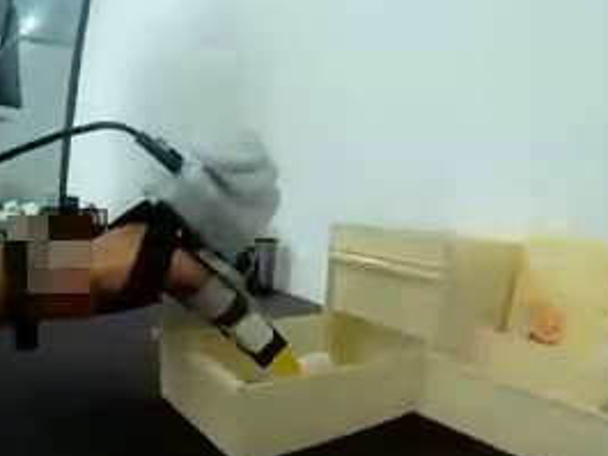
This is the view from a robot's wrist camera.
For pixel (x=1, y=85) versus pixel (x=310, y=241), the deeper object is pixel (x=1, y=85).
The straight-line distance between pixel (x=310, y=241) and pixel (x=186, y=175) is 0.55 m.
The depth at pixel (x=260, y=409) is 0.27 m.
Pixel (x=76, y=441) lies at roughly 0.27 m from the camera.
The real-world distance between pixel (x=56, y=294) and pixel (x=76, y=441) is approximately 0.10 m.
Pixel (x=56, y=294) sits 0.27 m from the camera.
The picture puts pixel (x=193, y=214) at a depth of 0.28 m.
